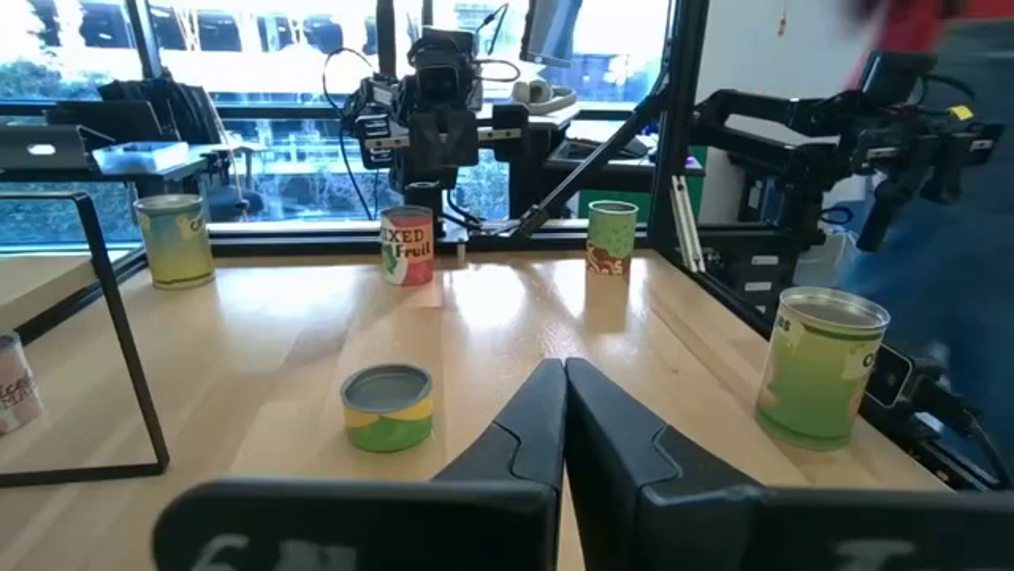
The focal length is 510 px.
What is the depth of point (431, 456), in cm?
35.3
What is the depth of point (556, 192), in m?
0.760
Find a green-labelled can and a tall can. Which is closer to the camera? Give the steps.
Green-labelled can: at (385, 394), depth ≈ 37.6 cm
Tall can: at (406, 221), depth ≈ 60.9 cm
Compare the depths: 37.6 < 60.9
Closer: green-labelled can
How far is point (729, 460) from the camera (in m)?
0.354
